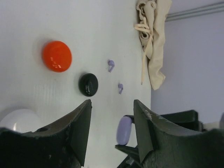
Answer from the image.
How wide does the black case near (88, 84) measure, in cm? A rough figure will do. Roughly 4 cm.
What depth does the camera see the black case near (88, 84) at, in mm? Roughly 270 mm.
